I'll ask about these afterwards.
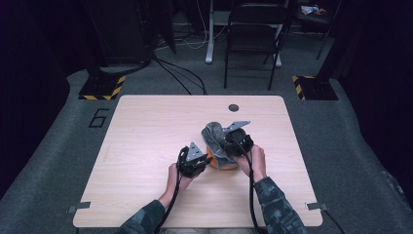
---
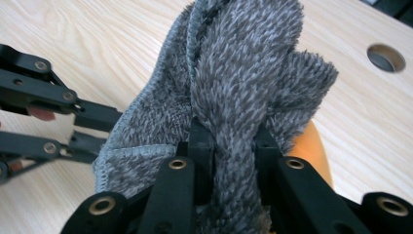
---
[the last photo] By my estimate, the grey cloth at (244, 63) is 82 millimetres from the camera.
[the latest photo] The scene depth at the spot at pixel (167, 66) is 100 millimetres.
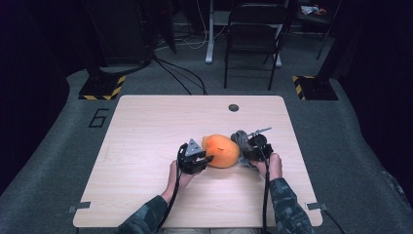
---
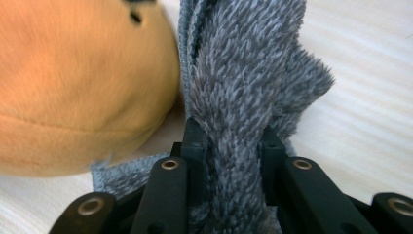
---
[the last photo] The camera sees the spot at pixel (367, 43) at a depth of 151 millimetres.
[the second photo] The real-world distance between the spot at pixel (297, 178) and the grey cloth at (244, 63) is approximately 46 millimetres.
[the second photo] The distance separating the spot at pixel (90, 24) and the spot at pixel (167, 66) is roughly 241 millimetres.
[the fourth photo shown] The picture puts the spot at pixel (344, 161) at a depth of 140 millimetres.
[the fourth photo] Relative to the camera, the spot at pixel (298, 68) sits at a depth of 98 millimetres.
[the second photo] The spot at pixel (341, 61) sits 273 millimetres from the camera.
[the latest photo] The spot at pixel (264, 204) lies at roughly 77 millimetres from the camera.
